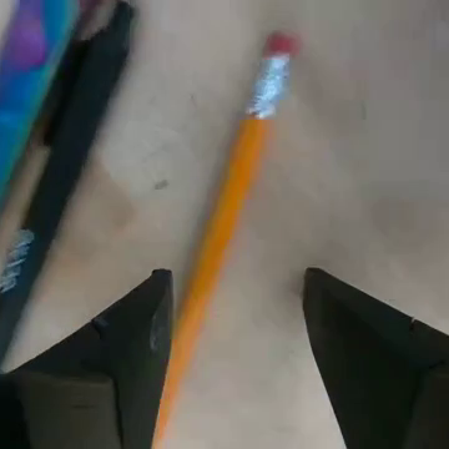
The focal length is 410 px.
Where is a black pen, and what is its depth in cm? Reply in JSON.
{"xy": [102, 62], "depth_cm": 9.7}
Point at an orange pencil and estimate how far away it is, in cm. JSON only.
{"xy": [280, 49], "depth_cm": 9.7}
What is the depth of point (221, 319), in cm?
11.3
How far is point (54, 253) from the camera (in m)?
0.115
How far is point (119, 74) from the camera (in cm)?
10.0
